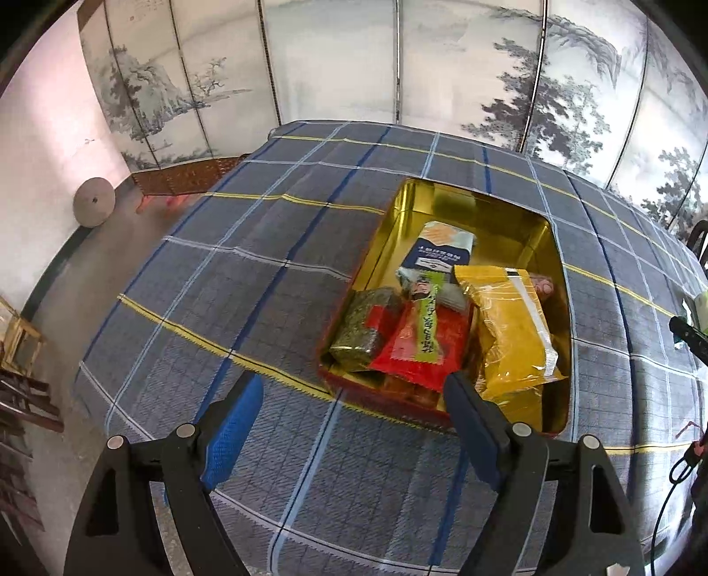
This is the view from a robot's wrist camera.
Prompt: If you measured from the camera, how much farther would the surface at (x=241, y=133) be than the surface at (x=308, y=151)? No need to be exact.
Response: 613 millimetres.

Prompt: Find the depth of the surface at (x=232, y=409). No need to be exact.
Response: Estimated at 81 millimetres.

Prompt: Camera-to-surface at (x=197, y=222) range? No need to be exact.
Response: Depth: 336 millimetres.

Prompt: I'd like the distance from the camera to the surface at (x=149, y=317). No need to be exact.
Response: Roughly 245 millimetres.

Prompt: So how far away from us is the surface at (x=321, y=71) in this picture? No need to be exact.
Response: Roughly 756 millimetres from the viewpoint.

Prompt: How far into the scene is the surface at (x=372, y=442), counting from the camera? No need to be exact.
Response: 175 millimetres, roughly.

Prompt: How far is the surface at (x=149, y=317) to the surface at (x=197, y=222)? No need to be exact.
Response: Around 161 millimetres, point to point.

